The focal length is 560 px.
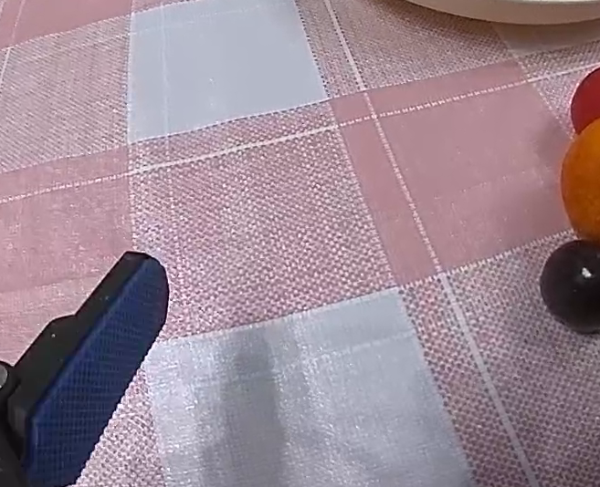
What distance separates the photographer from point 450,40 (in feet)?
0.657

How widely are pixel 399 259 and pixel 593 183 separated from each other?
58mm

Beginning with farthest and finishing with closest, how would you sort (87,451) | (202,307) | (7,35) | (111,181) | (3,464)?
(7,35), (111,181), (202,307), (87,451), (3,464)

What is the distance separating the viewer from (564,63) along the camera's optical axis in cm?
18.9

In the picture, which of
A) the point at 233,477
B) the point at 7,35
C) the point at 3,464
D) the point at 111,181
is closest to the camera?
the point at 3,464

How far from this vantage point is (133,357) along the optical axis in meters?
0.106

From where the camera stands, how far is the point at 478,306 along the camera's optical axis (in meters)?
0.149

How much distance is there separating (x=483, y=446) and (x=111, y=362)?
0.089 m

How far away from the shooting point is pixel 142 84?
8.05 inches

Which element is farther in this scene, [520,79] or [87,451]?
[520,79]

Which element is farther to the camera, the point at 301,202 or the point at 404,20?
the point at 404,20

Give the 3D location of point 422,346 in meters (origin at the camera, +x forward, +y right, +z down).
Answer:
(0.145, 0.031, 0.028)

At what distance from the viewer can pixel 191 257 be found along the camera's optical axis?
16.6cm

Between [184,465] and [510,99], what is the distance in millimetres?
157

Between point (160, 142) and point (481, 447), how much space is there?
5.44 inches

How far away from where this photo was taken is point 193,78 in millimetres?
203

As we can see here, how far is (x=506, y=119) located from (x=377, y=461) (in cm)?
11.9

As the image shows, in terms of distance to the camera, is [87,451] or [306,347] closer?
[87,451]

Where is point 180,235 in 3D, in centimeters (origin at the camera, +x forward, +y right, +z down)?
(17.0, -3.6, -0.1)

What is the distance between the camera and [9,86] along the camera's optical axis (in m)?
0.214

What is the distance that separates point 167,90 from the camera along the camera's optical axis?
0.201 m

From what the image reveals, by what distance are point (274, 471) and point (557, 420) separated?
0.234 ft

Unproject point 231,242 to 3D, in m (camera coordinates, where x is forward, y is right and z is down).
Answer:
(0.167, -0.020, 0.000)
